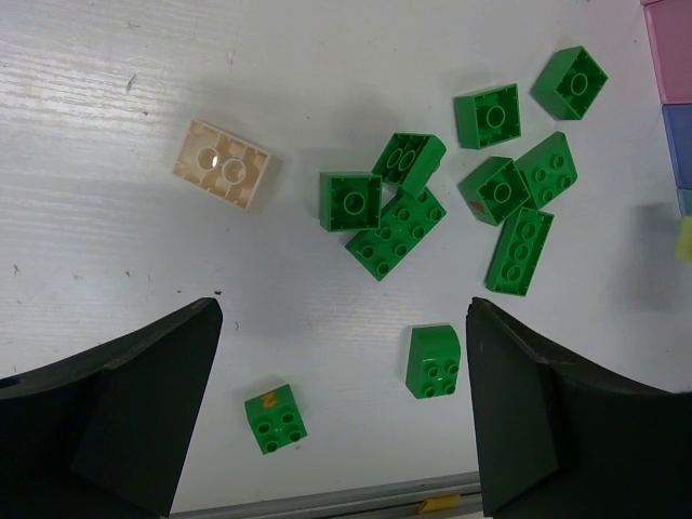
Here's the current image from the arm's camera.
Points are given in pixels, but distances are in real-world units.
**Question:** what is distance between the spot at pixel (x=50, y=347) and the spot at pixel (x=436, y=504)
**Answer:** ~33.0 centimeters

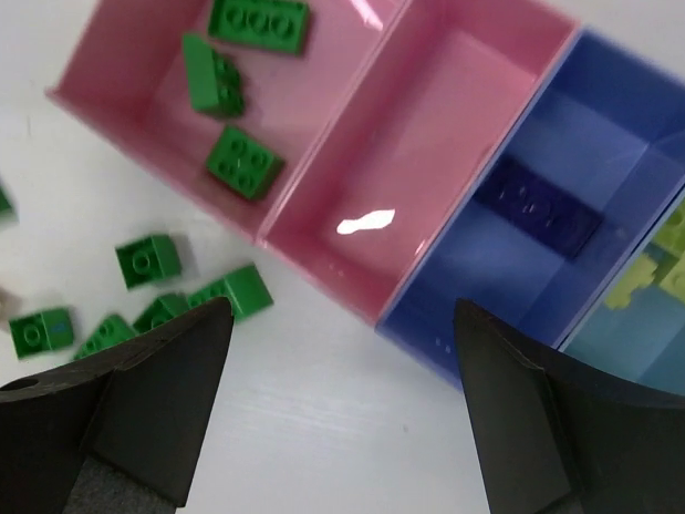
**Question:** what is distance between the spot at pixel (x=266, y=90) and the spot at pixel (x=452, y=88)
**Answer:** ~12.2 centimeters

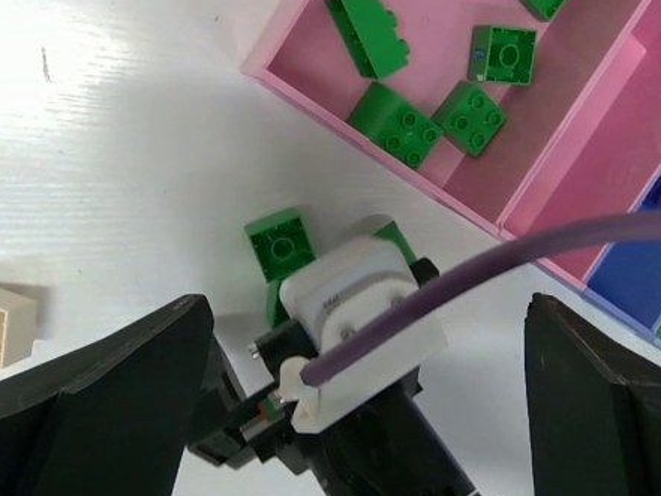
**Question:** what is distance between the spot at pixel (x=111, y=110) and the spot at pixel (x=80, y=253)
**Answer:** ~8.0 centimeters

